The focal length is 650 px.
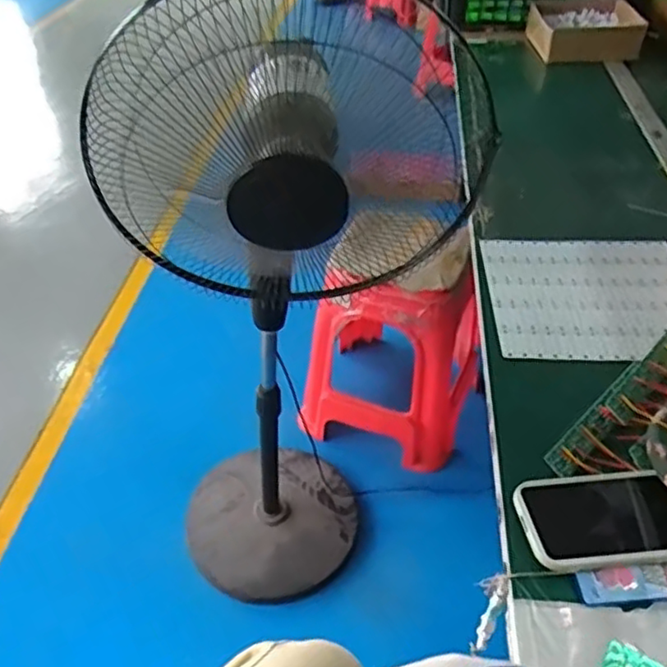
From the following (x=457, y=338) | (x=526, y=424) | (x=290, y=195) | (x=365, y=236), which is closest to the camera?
(x=290, y=195)

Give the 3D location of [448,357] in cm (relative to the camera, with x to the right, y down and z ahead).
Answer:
(23.5, 5.0, 135.7)

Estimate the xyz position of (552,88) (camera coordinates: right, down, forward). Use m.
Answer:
(0.448, -0.504, 1.364)

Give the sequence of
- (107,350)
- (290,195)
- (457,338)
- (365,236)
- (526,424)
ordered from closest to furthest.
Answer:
(290,195) < (526,424) < (365,236) < (457,338) < (107,350)

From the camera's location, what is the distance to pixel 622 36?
1.344 metres

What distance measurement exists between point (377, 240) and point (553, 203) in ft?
1.070

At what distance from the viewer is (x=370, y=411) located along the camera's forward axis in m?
1.438

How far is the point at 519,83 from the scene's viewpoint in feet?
4.524

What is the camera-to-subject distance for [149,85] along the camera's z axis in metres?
0.658

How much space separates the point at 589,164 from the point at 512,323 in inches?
17.66

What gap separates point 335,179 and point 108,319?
4.327 feet

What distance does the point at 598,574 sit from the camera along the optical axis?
1.704ft

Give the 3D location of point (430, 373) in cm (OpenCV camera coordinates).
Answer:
(19.9, 8.2, 134.8)

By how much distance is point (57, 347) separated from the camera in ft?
6.306

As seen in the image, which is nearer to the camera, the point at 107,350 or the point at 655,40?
the point at 655,40

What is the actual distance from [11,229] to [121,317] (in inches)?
24.28

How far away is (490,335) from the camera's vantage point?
750 mm

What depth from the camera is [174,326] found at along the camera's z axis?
186.1 centimetres

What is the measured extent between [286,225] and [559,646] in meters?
0.435

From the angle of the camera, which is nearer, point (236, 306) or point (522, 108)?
point (522, 108)

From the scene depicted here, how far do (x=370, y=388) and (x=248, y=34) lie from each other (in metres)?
1.277

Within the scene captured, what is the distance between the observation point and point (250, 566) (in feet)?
4.284

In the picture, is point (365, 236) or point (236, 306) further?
point (236, 306)
